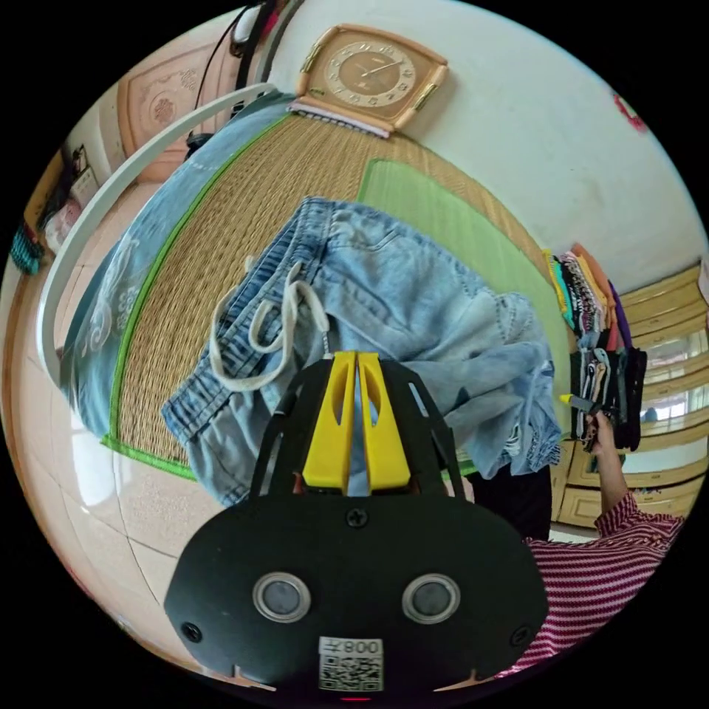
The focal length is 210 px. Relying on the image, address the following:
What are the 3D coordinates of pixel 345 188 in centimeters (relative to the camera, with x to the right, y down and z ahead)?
(-2.2, -30.7, 29.6)

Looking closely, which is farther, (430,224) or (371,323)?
(430,224)

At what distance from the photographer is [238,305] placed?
0.199m

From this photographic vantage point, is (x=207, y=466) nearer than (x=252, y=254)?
Yes

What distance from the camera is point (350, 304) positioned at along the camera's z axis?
232 mm

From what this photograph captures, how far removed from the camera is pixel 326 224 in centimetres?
24.8

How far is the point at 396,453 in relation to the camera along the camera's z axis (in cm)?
6.9

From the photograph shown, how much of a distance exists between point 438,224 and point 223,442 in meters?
0.517

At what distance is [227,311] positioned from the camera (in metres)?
0.195

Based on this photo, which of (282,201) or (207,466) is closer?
(207,466)

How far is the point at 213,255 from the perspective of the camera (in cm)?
20.2

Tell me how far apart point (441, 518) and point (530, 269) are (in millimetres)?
892

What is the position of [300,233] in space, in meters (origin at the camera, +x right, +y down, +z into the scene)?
(-0.073, -0.164, 0.232)

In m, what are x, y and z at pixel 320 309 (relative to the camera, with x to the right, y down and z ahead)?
(-0.040, -0.056, 0.217)

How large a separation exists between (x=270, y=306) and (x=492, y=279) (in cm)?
48.5

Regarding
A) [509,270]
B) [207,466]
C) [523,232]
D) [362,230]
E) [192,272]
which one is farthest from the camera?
[523,232]

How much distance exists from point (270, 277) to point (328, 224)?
11.7cm

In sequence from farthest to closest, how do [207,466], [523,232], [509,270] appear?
[523,232] > [509,270] > [207,466]

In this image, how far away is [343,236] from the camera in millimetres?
252

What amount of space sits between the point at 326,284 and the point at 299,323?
2.23 inches

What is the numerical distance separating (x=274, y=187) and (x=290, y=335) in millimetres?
265

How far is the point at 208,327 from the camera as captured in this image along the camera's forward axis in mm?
191

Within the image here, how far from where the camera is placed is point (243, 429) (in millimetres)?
166
